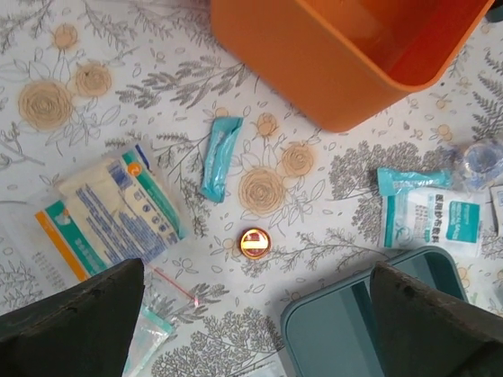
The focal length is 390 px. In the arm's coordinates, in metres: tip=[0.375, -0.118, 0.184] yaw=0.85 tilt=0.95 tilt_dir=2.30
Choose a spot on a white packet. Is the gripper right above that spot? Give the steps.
White packet: pixel (430, 216)
Going straight down, the gripper lands at: (221, 257)
Gap right in the image ≈ 0.186 m
Gap up in the image ≈ 0.037 m
Image right, in the arm's axes = (cos(yaw), sin(yaw)) = (cos(0.85), sin(0.85)) = (0.660, 0.751)
Image up, in the arm's axes = (-sin(yaw), cos(yaw)) = (-0.751, 0.660)
Move = gap right × image right + gap up × image up = 0.186 × (0.660, 0.751) + 0.037 × (-0.751, 0.660) = (0.095, 0.164) m
New position = tip + move = (0.375, -0.118) + (0.095, 0.164) = (0.470, 0.046) m
Length of the move = √(0.095² + 0.164²) = 0.190 m
Lined up (within 0.02 m)? 0.190 ≥ 0.02, so no
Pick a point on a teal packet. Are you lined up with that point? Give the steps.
Teal packet: pixel (227, 125)
Going straight down, the gripper lands at: (221, 257)
Gap right in the image ≈ 0.003 m
Gap up in the image ≈ 0.108 m
Image right, in the arm's axes = (cos(yaw), sin(yaw)) = (cos(0.85), sin(0.85)) = (0.660, 0.751)
Image up, in the arm's axes = (-sin(yaw), cos(yaw)) = (-0.751, 0.660)
Move = gap right × image right + gap up × image up = 0.003 × (0.660, 0.751) + 0.108 × (-0.751, 0.660) = (-0.079, 0.074) m
New position = tip + move = (0.375, -0.118) + (-0.079, 0.074) = (0.296, -0.044) m
Length of the move = √((-0.079)² + 0.074²) = 0.108 m
Lined up (within 0.02 m)? 0.108 ≥ 0.02, so no
